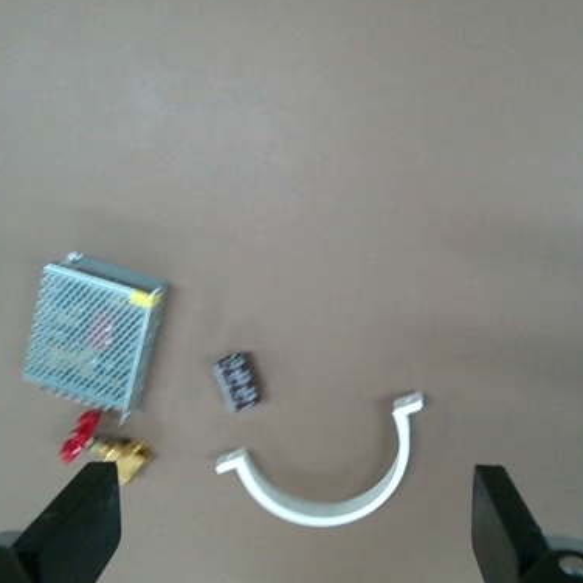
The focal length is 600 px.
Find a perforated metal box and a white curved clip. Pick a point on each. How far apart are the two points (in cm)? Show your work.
Perforated metal box: pixel (96, 321), depth ≈ 52.7 cm
White curved clip: pixel (306, 512), depth ≈ 56.3 cm
Difference across the image ≈ 25.8 cm
Depth difference = 56.3 - 52.7 = 3.6 cm
Distance = √(difference across the image² + depth difference²) = √(25.8² + 3.6²) = 26.0 cm
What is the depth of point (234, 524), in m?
0.587
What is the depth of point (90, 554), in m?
0.134
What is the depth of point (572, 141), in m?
0.507
